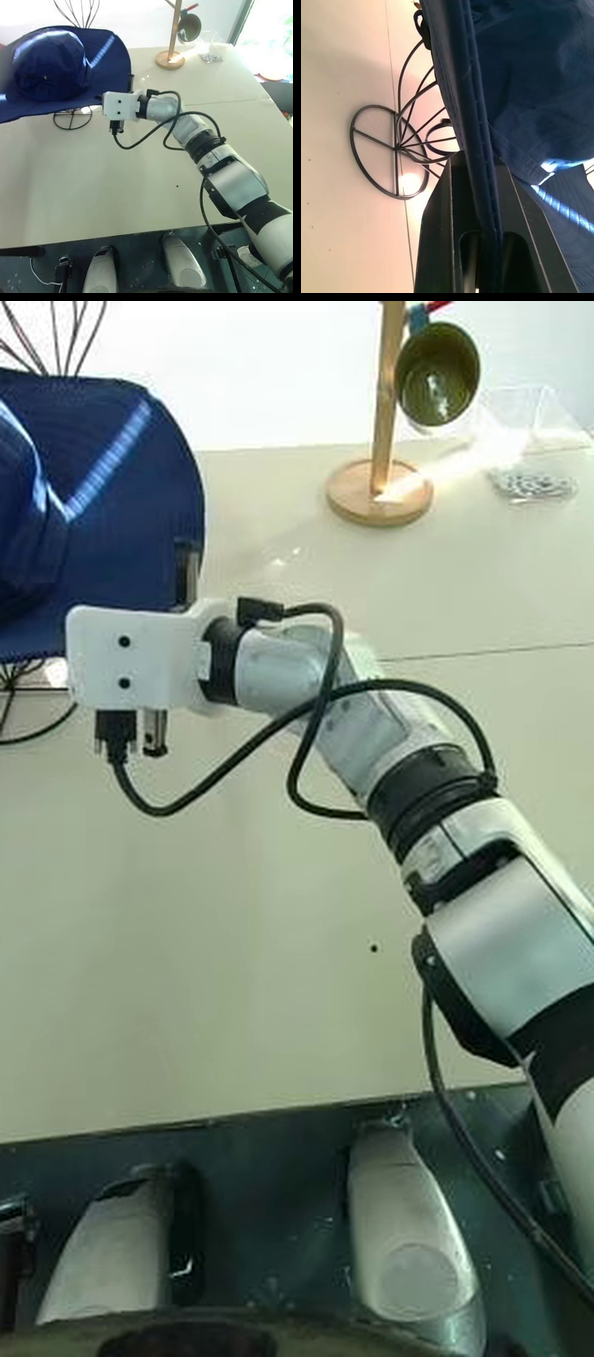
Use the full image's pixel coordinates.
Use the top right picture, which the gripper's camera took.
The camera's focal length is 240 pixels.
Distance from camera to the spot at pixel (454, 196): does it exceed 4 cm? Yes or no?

yes

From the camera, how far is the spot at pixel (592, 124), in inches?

5.8

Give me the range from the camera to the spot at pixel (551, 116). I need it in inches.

5.4

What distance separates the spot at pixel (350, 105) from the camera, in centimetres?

31.4

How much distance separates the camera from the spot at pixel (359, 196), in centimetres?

26.0

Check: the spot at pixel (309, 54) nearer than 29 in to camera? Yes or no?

yes

